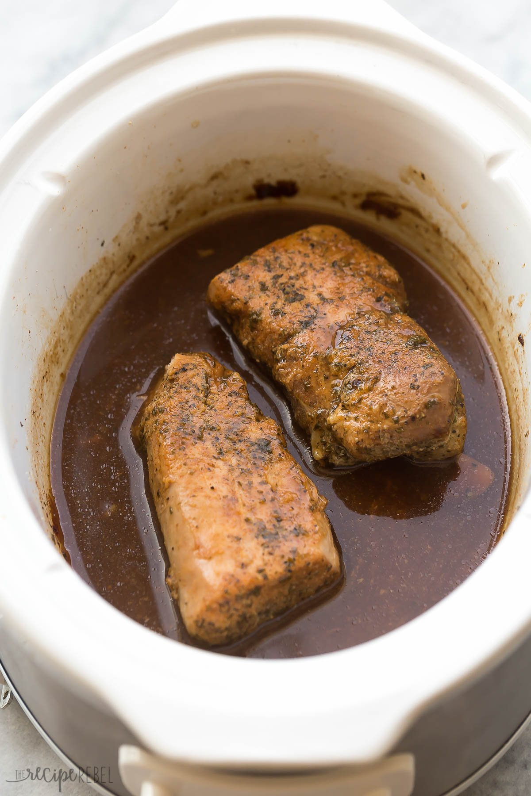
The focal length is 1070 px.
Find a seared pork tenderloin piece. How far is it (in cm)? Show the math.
Location: (230, 504)
Endpoints: (182, 353), (266, 621)
Size in pixels = √((266 - 182)² + (621 - 353)²) = 281 px
Real size ≈ 12.0 cm
Depth = focal length × real size / size in pixels = 1070 × 12.0 / 281 = 45.7 cm
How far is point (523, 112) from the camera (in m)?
0.48
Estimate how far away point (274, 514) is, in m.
0.46
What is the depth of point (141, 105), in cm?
50.3
